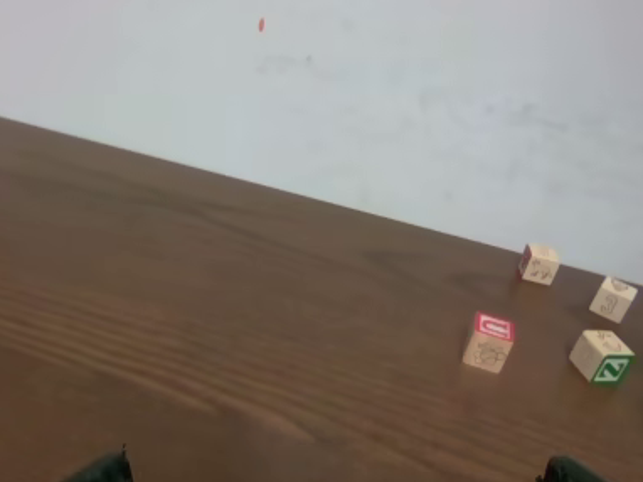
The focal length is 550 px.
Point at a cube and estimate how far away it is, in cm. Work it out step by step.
Pixel: (600, 356)
Opposite edges: (581, 336), (623, 378)
Size in pixels = √((623 - 581)² + (378 - 336)²) = 59 px
Real size ≈ 4.7 cm
Distance = focal length × real size / size in pixels = 550 × 4.7 / 59 = 43.8 cm
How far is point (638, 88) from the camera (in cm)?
50.9
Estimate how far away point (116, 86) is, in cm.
60.4
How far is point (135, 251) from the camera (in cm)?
46.2
